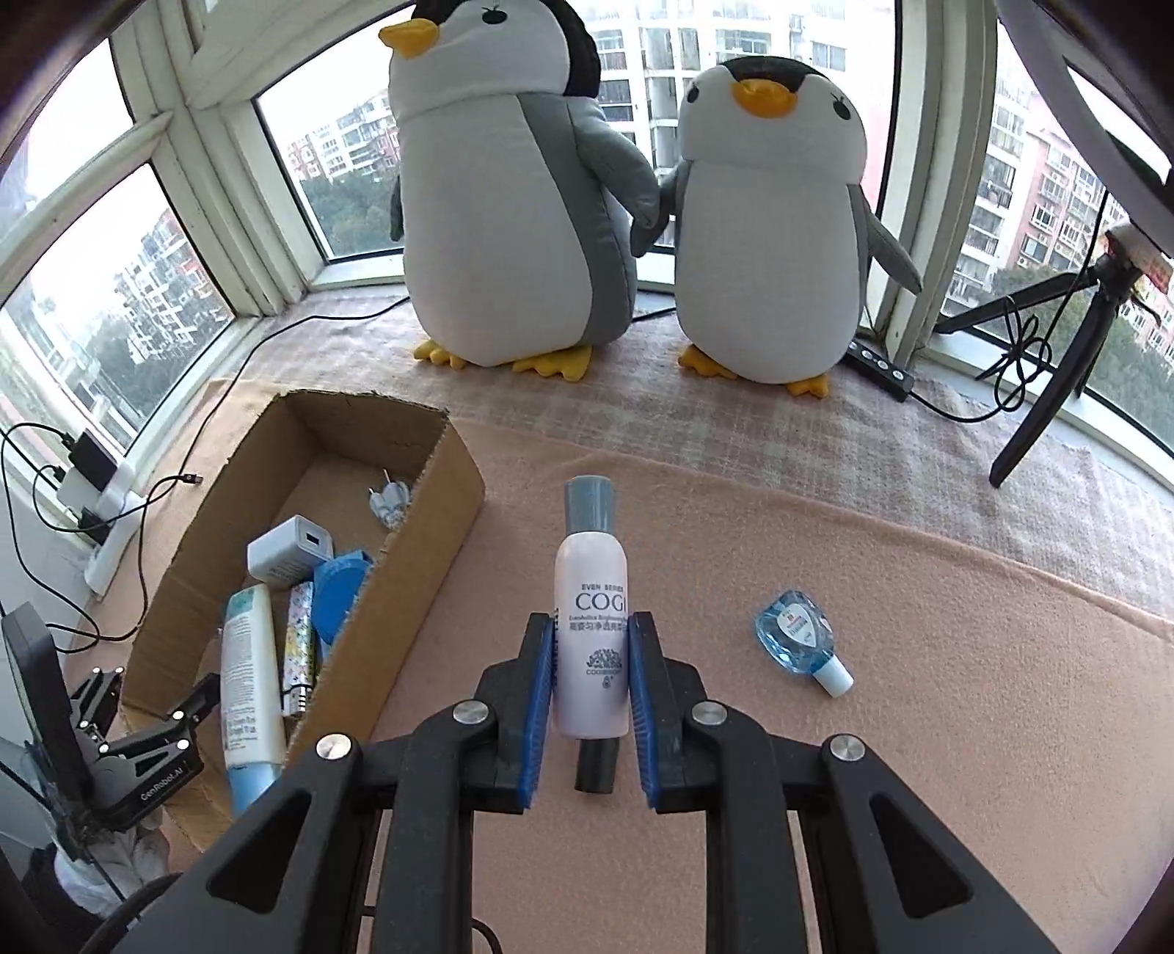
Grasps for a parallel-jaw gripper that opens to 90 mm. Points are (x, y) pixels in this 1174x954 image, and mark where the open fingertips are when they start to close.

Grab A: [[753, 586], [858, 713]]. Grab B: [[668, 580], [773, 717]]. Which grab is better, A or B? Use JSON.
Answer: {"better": "A", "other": "misses"}

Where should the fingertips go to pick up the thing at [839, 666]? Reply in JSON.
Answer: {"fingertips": [[768, 688], [839, 614]]}

